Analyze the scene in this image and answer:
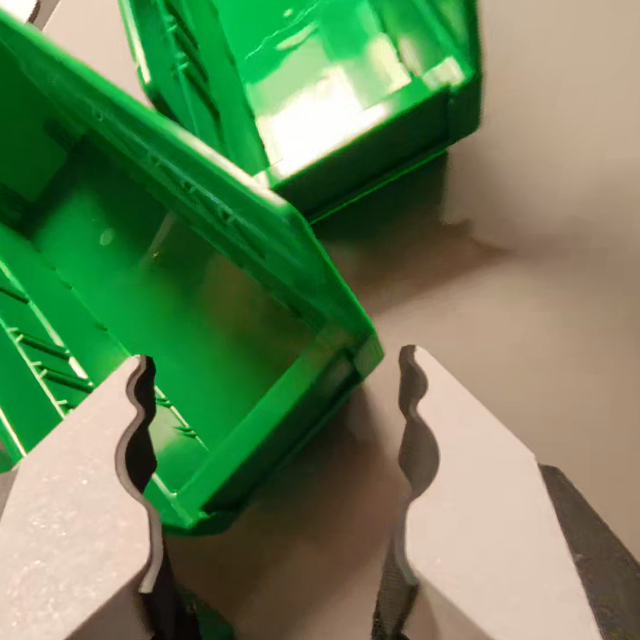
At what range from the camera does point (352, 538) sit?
0.185 meters

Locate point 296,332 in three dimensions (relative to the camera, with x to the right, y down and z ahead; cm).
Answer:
(-1.3, 0.9, 23.0)

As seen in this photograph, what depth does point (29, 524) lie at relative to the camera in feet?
0.228

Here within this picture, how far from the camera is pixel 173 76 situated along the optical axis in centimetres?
19.7

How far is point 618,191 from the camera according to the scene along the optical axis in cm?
20.8

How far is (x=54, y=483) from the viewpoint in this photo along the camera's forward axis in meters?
0.078

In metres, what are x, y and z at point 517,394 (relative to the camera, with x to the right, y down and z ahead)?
(0.074, 0.032, 0.189)

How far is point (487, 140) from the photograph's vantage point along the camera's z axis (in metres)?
0.237

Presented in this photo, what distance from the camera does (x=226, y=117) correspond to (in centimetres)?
24.6

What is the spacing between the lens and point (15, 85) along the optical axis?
0.997 ft

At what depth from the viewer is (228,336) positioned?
0.797ft
